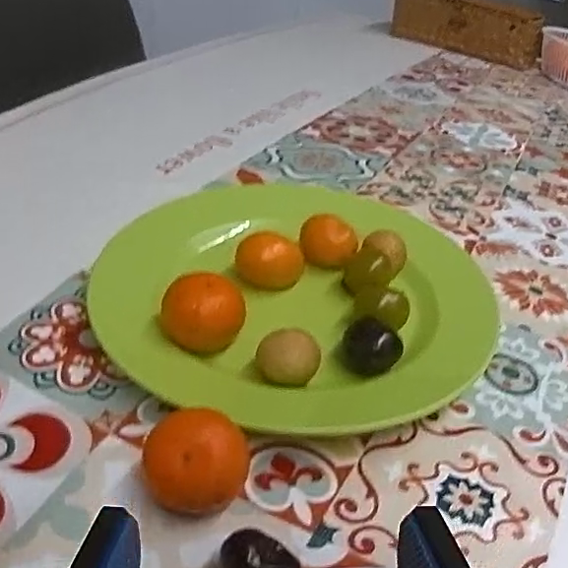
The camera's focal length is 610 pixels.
Q1. After rotating the frame by 180°, which direction from the dark fruit near (371, 347), left or right, would you look to find the orange fruit near (197, 453)?
A1. Right

Q2. In this frame rotated by 180 degrees, is the dark fruit near (371, 347) to the left or right of the orange fruit near (197, 453)?
A2. Left

